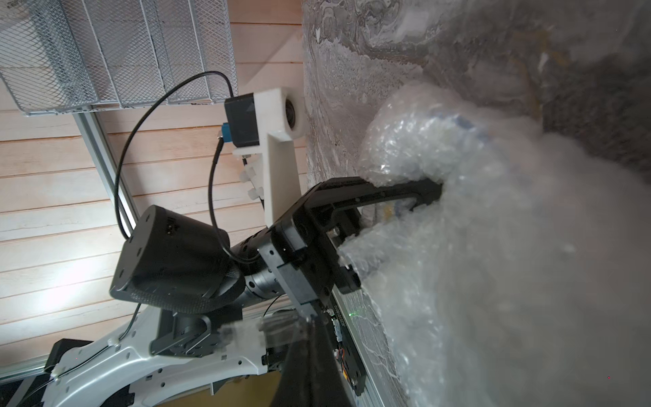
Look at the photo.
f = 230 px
- the surface at (387,155) distance from lens: 4.7 in
- estimated depth of the surface at (387,62): 7.8 in
- more distant of the surface at (157,265) / the surface at (65,65): The surface at (65,65)
- the surface at (95,106) → the surface at (157,265) length: 18.7 in
- camera-to-surface at (288,194) distance: 6.5 in
- the surface at (95,106) z distance from camera: 17.0 in
- the surface at (270,22) depth estimate: 18.5 in
- est. distance the surface at (387,155) to the surface at (270,22): 19.5 in
